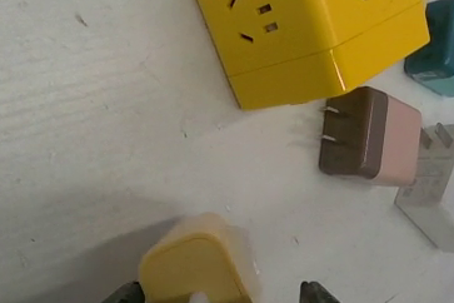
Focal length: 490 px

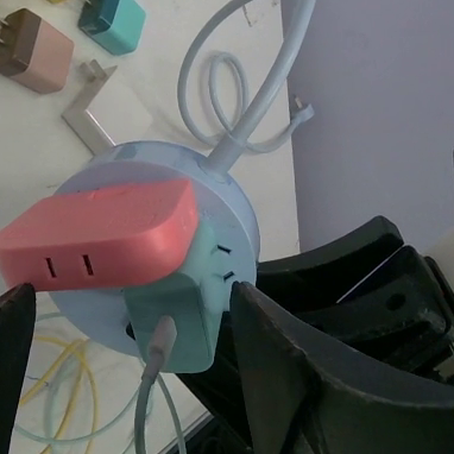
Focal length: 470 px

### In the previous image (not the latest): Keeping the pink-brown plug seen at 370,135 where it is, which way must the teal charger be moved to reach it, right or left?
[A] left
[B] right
A

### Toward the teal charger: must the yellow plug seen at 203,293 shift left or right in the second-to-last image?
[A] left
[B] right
B

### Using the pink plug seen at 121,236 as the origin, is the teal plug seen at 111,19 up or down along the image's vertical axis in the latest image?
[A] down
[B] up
B

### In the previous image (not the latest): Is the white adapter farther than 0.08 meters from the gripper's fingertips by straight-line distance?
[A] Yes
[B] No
A

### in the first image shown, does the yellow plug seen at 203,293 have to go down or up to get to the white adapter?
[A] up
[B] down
A

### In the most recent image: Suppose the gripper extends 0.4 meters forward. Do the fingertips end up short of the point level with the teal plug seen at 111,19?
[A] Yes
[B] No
B

